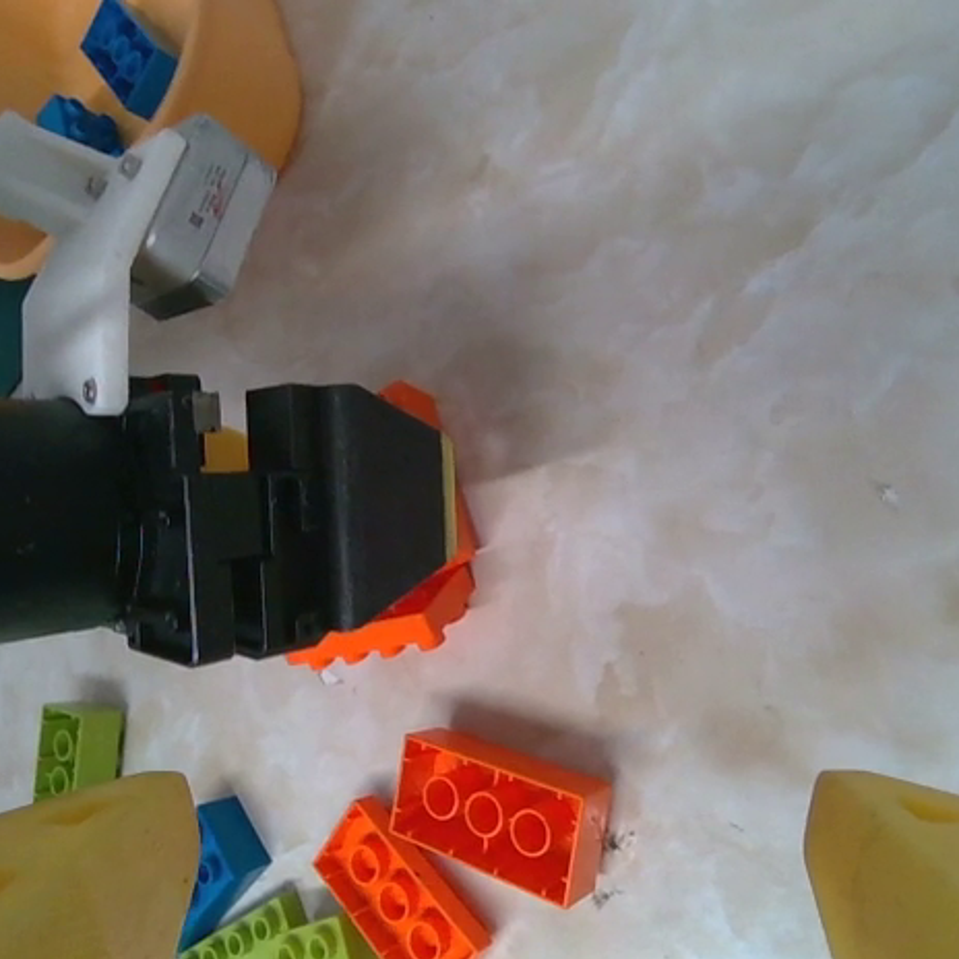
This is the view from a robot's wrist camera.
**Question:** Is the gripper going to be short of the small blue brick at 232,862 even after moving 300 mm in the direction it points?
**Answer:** No

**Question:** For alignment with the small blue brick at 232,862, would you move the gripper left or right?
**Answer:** Left

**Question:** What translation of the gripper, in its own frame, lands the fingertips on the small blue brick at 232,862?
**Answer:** 98 mm left, 177 mm down, 143 mm forward

